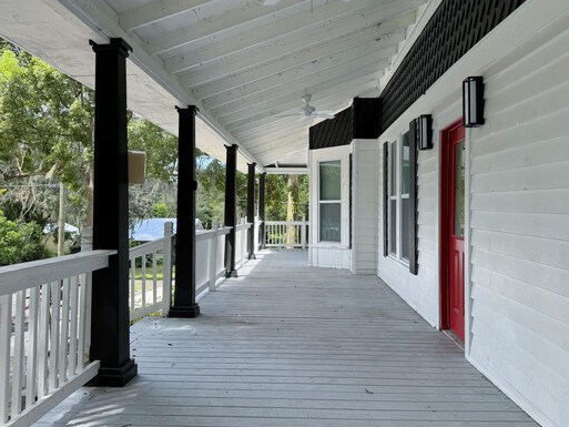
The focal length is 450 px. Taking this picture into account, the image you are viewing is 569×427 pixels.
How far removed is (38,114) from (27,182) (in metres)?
7.50

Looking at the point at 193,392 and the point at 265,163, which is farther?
the point at 265,163

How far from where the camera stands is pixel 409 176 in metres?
5.50

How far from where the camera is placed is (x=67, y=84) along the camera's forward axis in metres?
12.5

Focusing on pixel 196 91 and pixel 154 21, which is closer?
pixel 154 21

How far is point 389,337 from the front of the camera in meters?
4.19

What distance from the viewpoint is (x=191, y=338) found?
4.20 meters

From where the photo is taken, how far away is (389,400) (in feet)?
9.28

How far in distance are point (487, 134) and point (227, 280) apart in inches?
208

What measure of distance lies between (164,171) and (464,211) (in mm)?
14773

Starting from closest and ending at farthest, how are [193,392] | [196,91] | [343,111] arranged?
[193,392], [196,91], [343,111]

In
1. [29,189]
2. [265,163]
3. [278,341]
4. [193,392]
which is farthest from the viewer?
[29,189]

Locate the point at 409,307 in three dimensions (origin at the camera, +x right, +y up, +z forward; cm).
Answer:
(148, -111, 537)

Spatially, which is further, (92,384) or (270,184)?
(270,184)

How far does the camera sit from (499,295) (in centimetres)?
298

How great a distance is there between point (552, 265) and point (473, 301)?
3.80ft

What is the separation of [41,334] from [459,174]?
341 cm

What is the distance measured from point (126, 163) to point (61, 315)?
108cm

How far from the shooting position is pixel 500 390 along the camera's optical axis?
293 centimetres

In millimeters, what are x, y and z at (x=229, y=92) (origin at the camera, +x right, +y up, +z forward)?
(-652, 1428, 5338)

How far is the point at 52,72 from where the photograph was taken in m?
12.3

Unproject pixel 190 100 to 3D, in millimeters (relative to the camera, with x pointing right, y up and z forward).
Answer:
(-984, 1186, 4747)

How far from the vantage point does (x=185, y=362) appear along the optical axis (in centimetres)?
359
